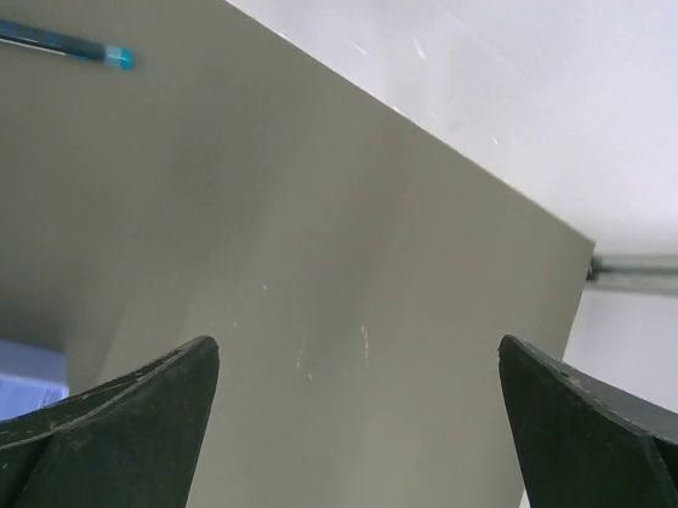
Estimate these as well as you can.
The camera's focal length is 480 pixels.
> right of the claw: the dark teal pen at (36, 40)? (yes/no)
No
> how much further forward from the fingertips to the dark teal pen at (36, 40)
Report lengths in cm. Use a full sentence.
Ignoring sideways offset, the dark teal pen at (36, 40) is ahead of the fingertips along the tool axis by 16.0 centimeters.
